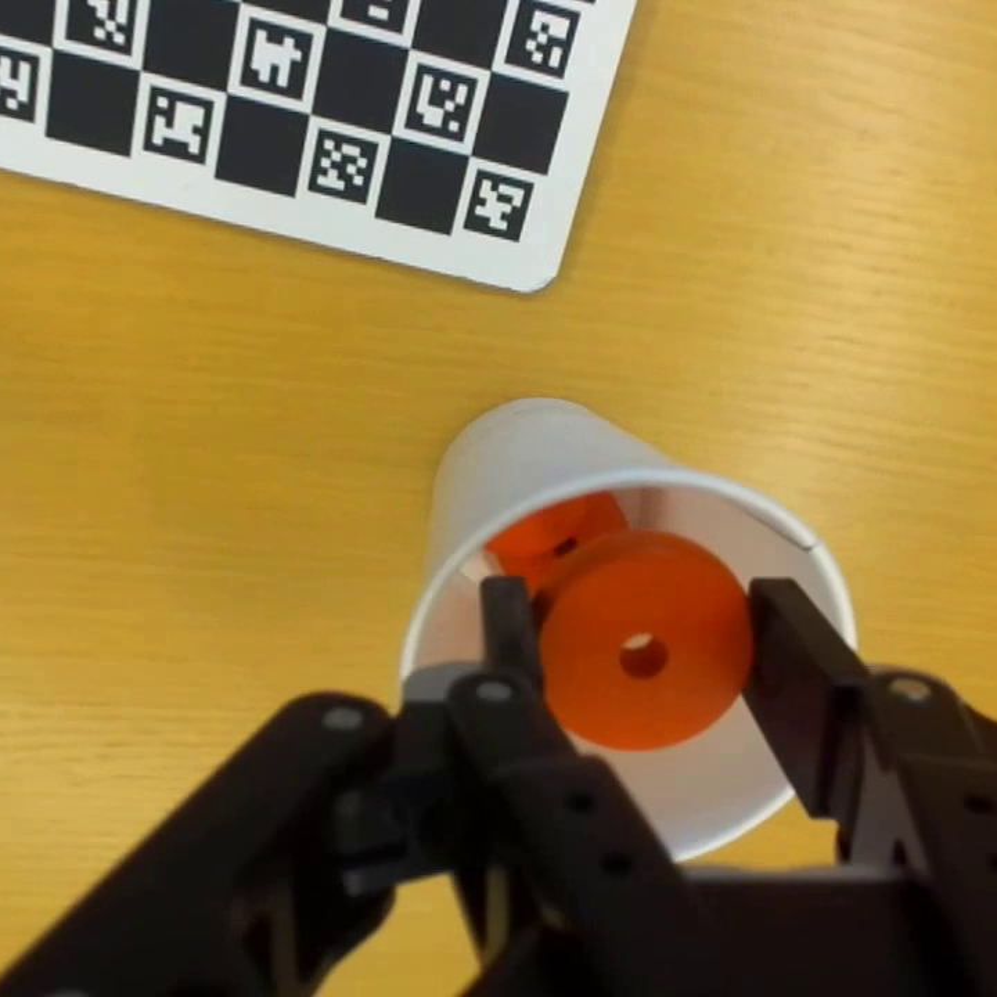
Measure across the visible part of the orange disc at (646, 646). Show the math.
True size ≈ 3.7 cm
Opposite edges: (635, 530), (656, 749)
Size in pixels = √((656 - 635)² + (749 - 530)²) = 220 px
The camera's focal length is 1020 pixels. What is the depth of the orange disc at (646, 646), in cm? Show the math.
Distance from the camera = focal length · true size / size in pixels = 1020 · 3.7 / 220 = 17.2 cm
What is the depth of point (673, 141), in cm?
26.4
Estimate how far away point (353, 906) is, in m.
0.118
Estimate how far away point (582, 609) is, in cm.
16.1
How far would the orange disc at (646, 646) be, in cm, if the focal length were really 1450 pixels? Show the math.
Distance from the camera = focal length · true size / size in pixels = 1450 · 3.7 / 220 = 24.4 cm
